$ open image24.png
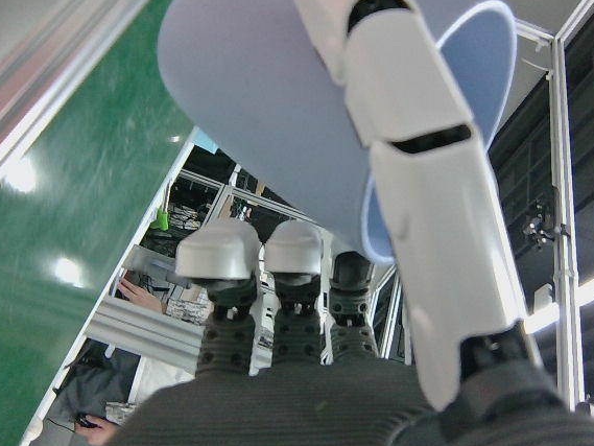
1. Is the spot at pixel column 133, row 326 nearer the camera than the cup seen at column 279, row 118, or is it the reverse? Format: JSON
{"estimate": "cup seen at column 279, row 118"}
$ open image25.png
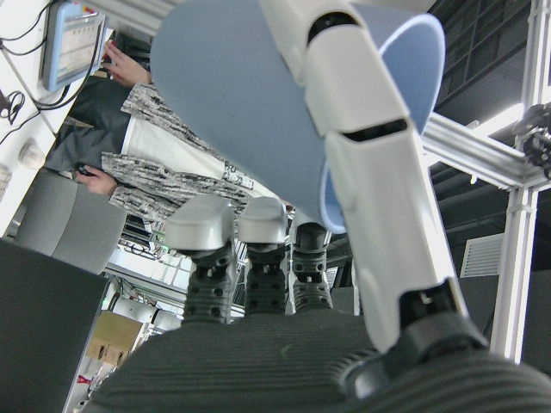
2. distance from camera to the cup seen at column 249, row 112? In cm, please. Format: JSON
{"estimate_cm": 14}
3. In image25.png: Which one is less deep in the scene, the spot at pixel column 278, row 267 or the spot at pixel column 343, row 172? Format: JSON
{"estimate": "spot at pixel column 343, row 172"}
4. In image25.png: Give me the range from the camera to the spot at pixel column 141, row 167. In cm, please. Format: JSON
{"estimate_cm": 133}
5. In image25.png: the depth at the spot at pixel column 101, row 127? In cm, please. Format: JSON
{"estimate_cm": 133}
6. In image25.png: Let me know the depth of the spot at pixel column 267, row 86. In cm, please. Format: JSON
{"estimate_cm": 13}
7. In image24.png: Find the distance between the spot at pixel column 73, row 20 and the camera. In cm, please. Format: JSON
{"estimate_cm": 35}
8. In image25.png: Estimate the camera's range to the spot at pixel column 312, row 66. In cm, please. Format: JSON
{"estimate_cm": 9}
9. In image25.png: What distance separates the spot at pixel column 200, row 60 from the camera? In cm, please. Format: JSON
{"estimate_cm": 16}
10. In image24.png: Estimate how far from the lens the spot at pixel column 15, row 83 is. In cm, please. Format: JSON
{"estimate_cm": 31}
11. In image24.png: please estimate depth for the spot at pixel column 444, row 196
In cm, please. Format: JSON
{"estimate_cm": 8}
